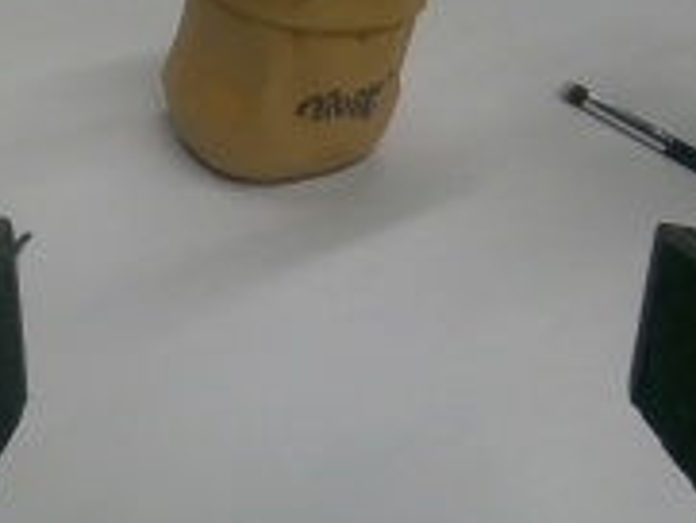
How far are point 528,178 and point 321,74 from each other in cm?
10.7

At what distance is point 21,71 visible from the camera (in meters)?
0.308

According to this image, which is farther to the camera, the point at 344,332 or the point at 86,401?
the point at 344,332

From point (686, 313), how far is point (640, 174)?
276 millimetres

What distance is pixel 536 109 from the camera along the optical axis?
14.78 inches

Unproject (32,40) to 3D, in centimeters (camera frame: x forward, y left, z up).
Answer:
(32.8, 13.0, 9.1)

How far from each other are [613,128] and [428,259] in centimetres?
14.4

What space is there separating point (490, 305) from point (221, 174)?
0.101 meters

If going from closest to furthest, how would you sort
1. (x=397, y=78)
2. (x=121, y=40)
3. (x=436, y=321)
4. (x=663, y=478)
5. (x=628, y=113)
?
(x=663, y=478)
(x=436, y=321)
(x=397, y=78)
(x=121, y=40)
(x=628, y=113)

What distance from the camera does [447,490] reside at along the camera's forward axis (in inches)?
8.44

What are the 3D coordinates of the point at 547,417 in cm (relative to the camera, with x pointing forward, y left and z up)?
(24.2, -5.4, -4.3)

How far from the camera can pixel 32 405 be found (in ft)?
0.658

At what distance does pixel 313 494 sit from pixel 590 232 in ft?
0.527

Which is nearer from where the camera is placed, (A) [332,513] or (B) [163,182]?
(A) [332,513]

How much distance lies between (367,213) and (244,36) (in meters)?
0.075

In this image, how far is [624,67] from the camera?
42.8cm

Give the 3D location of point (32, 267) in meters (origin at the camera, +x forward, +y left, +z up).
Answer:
(0.235, 0.093, -0.002)

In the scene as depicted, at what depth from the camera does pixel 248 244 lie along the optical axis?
26.5 centimetres

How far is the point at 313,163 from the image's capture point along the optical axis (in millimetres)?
290

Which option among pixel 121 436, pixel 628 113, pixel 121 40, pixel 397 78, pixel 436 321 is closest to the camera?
pixel 121 436

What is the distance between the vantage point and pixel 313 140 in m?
0.281

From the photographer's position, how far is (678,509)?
9.00 inches

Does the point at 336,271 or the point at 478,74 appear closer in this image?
the point at 336,271
